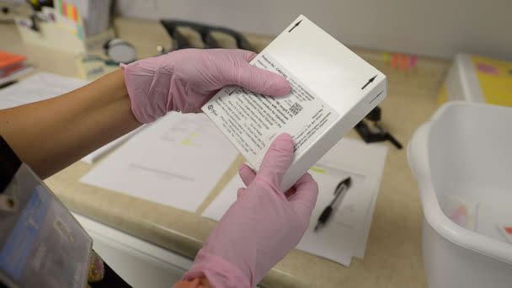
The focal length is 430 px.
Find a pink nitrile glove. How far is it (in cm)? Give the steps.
Pixel: (194, 79)
Edge pixels: (126, 88), (281, 76)
Span in pixels = sqrt((281 - 126)**2 + (88 - 76)**2) = 155 px
Physical span ~ 19.3 cm
Depth = focal length * physical span / span in pixels = 430 * 19.3 / 155 = 53.5 cm
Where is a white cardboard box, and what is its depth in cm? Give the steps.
Pixel: (307, 101)
Edge pixels: (228, 138), (366, 62)
Span in pixels = sqrt((366 - 228)**2 + (138 - 62)**2) = 158 px
Physical span ~ 16.5 cm
Depth = focal length * physical span / span in pixels = 430 * 16.5 / 158 = 44.9 cm
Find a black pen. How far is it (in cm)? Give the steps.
Pixel: (331, 205)
Edge pixels: (315, 231), (349, 177)
Span in pixels = sqrt((349 - 315)**2 + (231 - 177)**2) = 64 px
Physical span ~ 8.5 cm
Depth = focal length * physical span / span in pixels = 430 * 8.5 / 64 = 57.1 cm
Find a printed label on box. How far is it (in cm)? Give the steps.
Pixel: (269, 114)
Edge pixels: (208, 114), (338, 114)
Span in pixels = 338 - 208 = 130 px
Physical span ~ 13.6 cm
Depth = focal length * physical span / span in pixels = 430 * 13.6 / 130 = 45.0 cm
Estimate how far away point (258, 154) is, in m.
0.443
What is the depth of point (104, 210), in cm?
56.8
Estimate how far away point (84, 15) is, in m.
0.917
